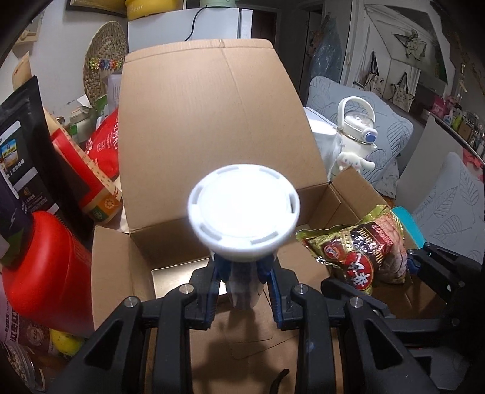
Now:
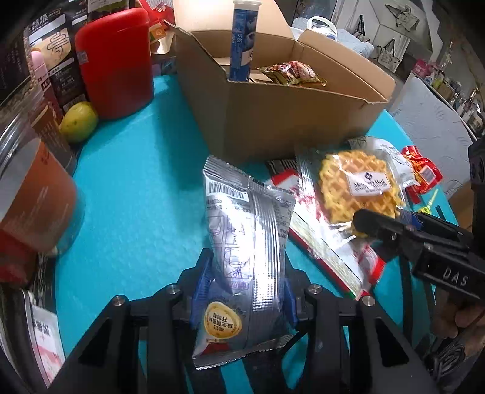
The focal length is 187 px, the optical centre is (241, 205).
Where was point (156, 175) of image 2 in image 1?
out of view
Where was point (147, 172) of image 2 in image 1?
out of view
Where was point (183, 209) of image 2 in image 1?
out of view
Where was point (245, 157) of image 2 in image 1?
out of view
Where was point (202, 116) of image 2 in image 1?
out of view
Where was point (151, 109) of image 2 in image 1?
hidden
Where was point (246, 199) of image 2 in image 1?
out of view
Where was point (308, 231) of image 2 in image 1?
out of view
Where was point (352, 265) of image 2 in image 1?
out of view
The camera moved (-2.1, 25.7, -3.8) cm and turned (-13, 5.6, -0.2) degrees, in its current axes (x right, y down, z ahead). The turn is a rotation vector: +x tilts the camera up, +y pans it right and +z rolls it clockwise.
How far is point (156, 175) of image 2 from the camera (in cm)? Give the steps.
Match in image 1: out of view, so can't triangulate
Estimated depth ≈ 15.6 cm
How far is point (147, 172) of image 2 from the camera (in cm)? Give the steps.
Match in image 1: out of view, so can't triangulate
Estimated depth ≈ 15.7 cm
